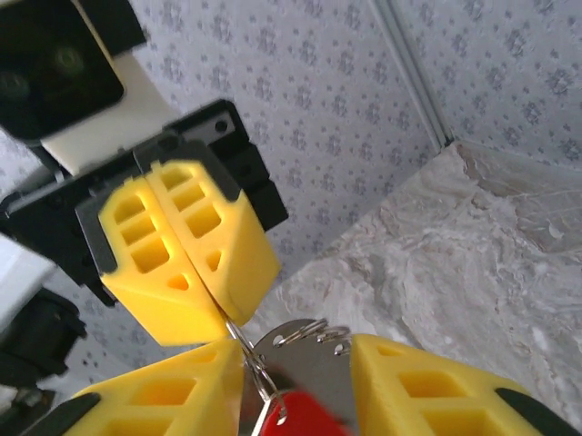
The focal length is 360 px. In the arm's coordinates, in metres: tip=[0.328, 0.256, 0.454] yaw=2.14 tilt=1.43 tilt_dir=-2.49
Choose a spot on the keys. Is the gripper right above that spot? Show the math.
Keys: at (293, 413)
Spot straight below the gripper: below the image
Offset right in the image ≈ -0.011 m
Offset up in the image ≈ -0.006 m, ignoring height (the point only appears above the landing spot because of the viewpoint)
Image right, in the arm's axes = (cos(yaw), sin(yaw)) = (cos(2.14), sin(2.14)) = (-0.539, 0.842)
Image up, in the arm's axes = (-sin(yaw), cos(yaw)) = (-0.842, -0.539)
Move = offset right · image right + offset up · image up = -0.011 · (-0.539, 0.842) + (-0.006) · (-0.842, -0.539) = (0.011, -0.006) m
Goal = tip + move = (0.328, 0.256) + (0.011, -0.006) = (0.339, 0.250) m
Length of the move = √(0.011² + (-0.006)²) = 0.013 m
Lined up (within 0.02 m)? 0.013 < 0.02, so yes
